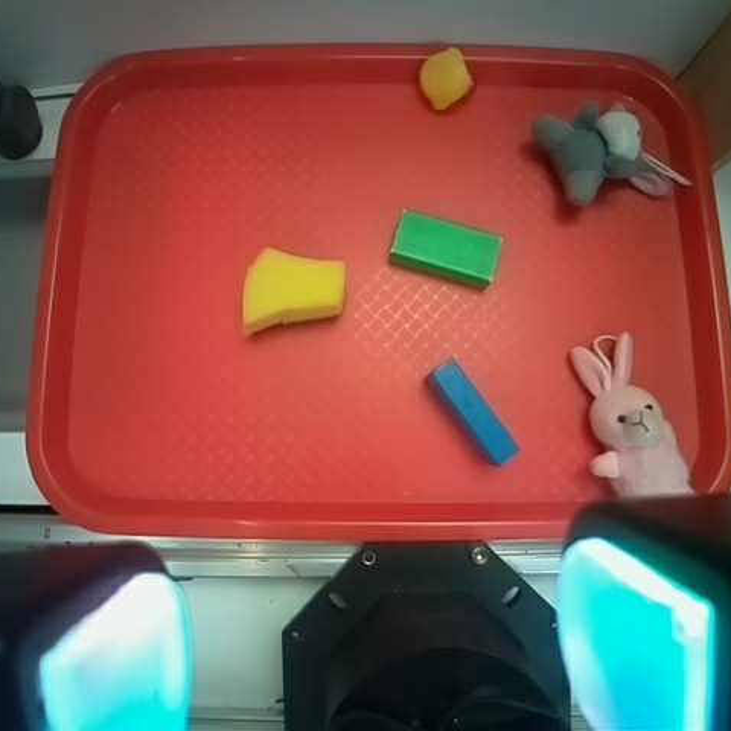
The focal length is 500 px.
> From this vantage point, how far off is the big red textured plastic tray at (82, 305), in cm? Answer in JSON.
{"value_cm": 30.1}
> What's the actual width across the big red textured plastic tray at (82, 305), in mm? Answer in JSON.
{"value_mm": 409}
